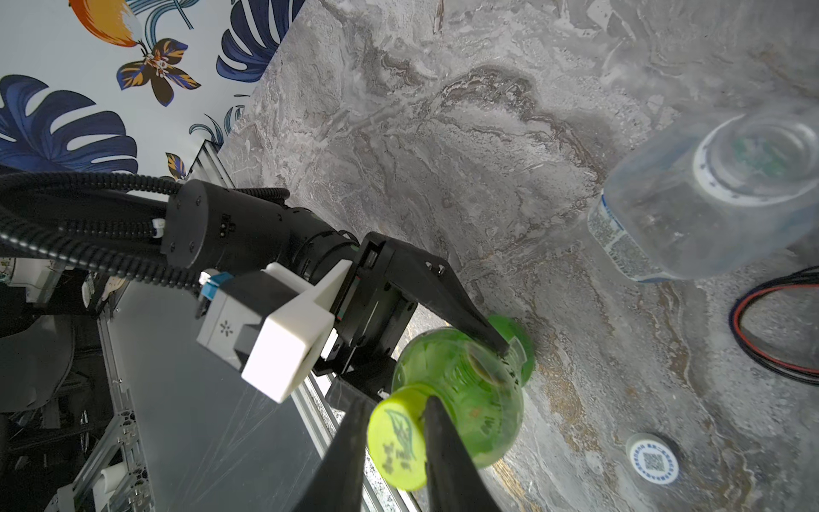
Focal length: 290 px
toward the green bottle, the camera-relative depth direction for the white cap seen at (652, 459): closer
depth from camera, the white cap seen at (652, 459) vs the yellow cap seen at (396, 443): farther
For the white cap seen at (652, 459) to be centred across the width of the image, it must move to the left.
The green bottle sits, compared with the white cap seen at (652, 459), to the left in the photo.
